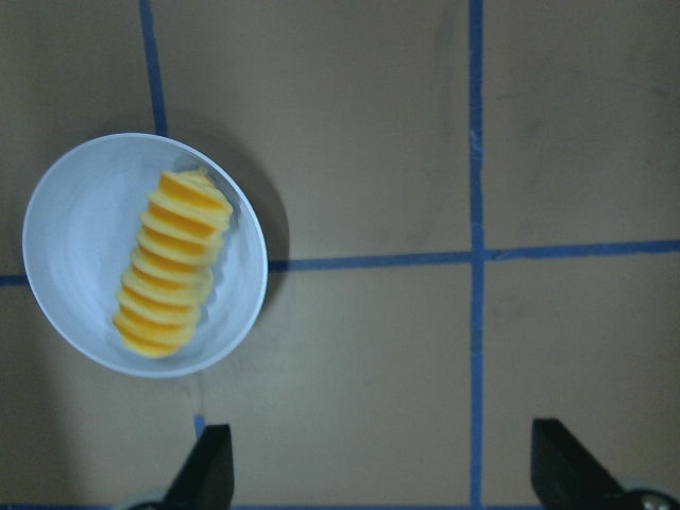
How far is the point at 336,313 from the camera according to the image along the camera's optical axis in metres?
0.415

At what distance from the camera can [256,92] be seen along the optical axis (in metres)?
0.378

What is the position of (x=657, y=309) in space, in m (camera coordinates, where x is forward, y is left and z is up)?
(0.391, -0.250, -0.043)

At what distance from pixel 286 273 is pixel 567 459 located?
311mm

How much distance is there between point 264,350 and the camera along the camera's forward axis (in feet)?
1.411

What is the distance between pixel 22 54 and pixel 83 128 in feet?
0.232

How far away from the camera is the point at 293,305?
0.418 metres

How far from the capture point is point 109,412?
0.457 meters

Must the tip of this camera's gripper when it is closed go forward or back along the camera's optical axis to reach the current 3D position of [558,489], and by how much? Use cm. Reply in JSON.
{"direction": "back", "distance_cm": 3.3}

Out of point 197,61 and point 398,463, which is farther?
point 398,463

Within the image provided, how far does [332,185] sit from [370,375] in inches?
6.53

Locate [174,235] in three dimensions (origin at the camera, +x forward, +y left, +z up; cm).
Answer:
(36.7, 12.4, 1.5)

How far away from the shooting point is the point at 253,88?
0.377 meters

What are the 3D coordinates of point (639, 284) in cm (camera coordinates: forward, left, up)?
(38.8, -23.3, -2.3)

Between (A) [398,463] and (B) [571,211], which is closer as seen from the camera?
(B) [571,211]

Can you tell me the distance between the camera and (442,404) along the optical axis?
16.76 inches

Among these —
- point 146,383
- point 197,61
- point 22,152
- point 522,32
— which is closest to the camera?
point 522,32

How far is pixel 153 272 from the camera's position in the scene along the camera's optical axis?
0.375m

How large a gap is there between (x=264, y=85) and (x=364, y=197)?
0.376 ft

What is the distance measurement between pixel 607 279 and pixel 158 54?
390mm

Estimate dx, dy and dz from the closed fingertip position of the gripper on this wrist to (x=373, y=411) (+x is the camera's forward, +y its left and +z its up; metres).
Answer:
(0.273, -0.016, -0.080)

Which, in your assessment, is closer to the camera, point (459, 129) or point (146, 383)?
point (459, 129)

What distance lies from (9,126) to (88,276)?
13.7 cm

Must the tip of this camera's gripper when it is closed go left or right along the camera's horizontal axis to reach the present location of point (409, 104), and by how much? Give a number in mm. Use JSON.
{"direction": "right", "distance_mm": 39}

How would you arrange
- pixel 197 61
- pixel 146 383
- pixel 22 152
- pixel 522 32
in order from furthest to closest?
pixel 146 383 > pixel 22 152 > pixel 197 61 > pixel 522 32

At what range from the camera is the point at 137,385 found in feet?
1.474

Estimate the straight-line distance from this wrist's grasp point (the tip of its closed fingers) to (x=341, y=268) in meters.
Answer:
0.250
